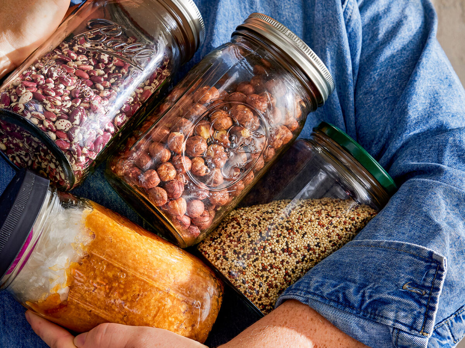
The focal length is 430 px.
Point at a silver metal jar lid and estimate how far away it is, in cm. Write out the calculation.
Pixel: (292, 50)
Endpoints: (250, 14), (333, 87)
Apparent size = sqrt((333 - 250)**2 + (87 - 14)**2) = 111 px
Actual size ~ 8.8 cm
Distance = focal length * actual size / apparent size = 430 * 8.8 / 111 = 34.1 cm
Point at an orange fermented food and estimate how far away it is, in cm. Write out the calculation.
Pixel: (134, 283)
Endpoints: (67, 272), (221, 297)
Apparent size = sqrt((221 - 67)**2 + (297 - 272)**2) = 156 px
Actual size ~ 11.7 cm
Distance = focal length * actual size / apparent size = 430 * 11.7 / 156 = 32.2 cm
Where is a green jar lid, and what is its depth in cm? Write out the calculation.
Pixel: (359, 155)
Endpoints: (321, 122), (396, 190)
Apparent size = sqrt((396 - 321)**2 + (190 - 122)**2) = 101 px
Actual size ~ 8.5 cm
Distance = focal length * actual size / apparent size = 430 * 8.5 / 101 = 36.2 cm
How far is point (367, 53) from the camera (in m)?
0.44
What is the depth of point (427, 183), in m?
0.36
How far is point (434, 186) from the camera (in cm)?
35.5
